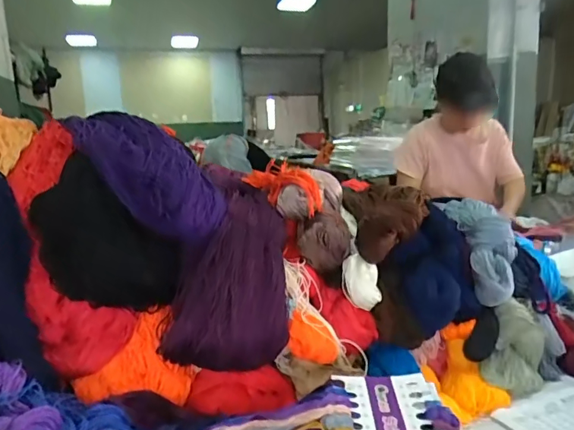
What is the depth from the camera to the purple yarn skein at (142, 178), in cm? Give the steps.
Edge pixels: (99, 112), (206, 238)
Physical size parallel to the image plane ≈ 20.1 cm
Apparent size = √((206 - 99)² + (238 - 112)²) = 165 px
Focal length ≈ 450 px
Depth = focal length · physical size / apparent size = 450 · 20.1 / 165 = 54.8 cm
